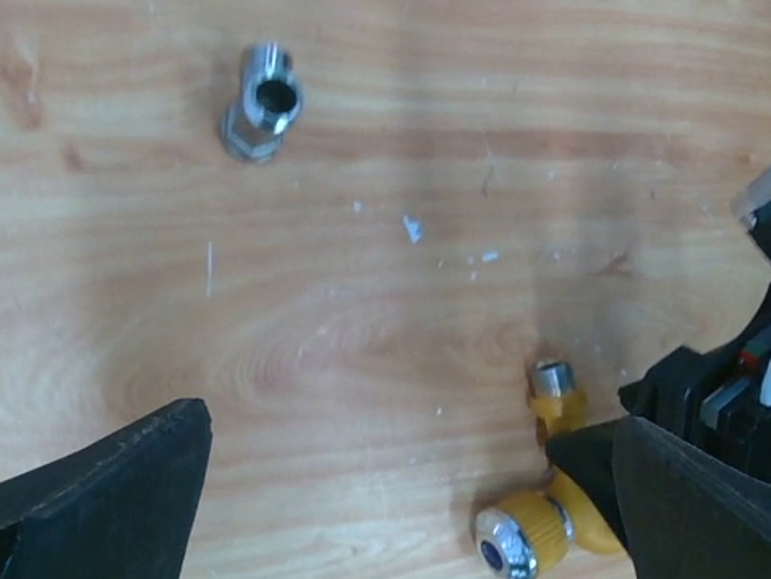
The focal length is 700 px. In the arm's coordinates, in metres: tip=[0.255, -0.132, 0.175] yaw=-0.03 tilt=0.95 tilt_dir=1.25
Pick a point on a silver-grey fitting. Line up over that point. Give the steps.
Silver-grey fitting: pixel (264, 112)
Where the gripper would land: (269, 388)
Offset right in the image: about -0.014 m
Offset up in the image: about 0.102 m
Image right, in the arm's axes = (cos(yaw), sin(yaw)) = (cos(-0.03), sin(-0.03)) = (1.000, -0.030)
Image up, in the arm's axes = (-sin(yaw), cos(yaw)) = (0.030, 1.000)
Move = offset right * image right + offset up * image up = -0.014 * (1.000, -0.030) + 0.102 * (0.030, 1.000) = (-0.011, 0.102) m
New position = tip + move = (0.255, -0.132) + (-0.011, 0.102) = (0.244, -0.030) m
Length of the move = sqrt((-0.011)^2 + 0.102^2) = 0.103 m
Lined up to begin with (within 0.02 m)? 0.103 >= 0.02, so no
